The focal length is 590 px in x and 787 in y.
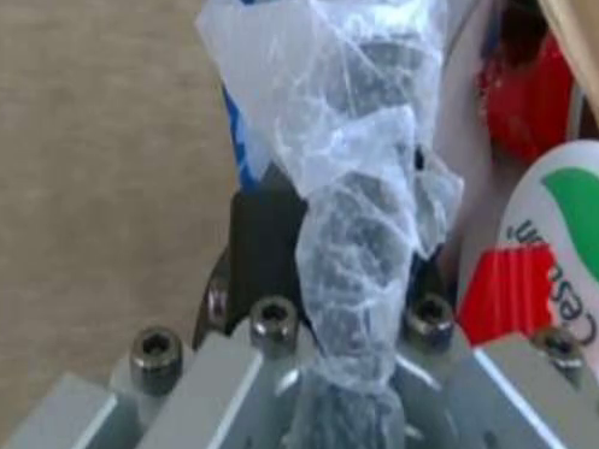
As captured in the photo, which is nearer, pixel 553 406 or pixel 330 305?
pixel 553 406

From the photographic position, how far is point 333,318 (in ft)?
0.350

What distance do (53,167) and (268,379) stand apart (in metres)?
0.330

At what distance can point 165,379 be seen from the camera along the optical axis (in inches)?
3.75

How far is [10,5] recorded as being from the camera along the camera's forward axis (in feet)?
1.291

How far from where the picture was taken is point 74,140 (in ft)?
1.275

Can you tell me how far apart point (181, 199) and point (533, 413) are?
0.343 m

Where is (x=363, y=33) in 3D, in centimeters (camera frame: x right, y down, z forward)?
(1.3, -2.9, 11.8)

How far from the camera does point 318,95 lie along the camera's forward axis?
119 mm

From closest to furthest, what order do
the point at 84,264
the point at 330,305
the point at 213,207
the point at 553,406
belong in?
the point at 553,406 → the point at 330,305 → the point at 84,264 → the point at 213,207

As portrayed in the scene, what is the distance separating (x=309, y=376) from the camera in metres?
0.104

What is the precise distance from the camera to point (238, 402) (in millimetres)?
83

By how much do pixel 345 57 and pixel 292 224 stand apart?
0.027 m

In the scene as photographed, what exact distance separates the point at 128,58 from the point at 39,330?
15.6cm

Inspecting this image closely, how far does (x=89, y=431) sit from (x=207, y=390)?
0.65 inches

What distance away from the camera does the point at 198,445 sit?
75 mm

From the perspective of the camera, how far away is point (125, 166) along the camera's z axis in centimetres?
39.7

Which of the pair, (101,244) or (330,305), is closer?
(330,305)

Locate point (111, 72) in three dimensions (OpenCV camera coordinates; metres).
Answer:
(-0.134, -0.081, 0.408)

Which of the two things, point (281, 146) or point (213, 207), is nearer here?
point (281, 146)

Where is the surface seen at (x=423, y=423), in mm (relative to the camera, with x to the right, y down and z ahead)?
(21, 26, 105)

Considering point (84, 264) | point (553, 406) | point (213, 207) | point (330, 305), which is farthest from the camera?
point (213, 207)

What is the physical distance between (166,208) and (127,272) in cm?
4.3
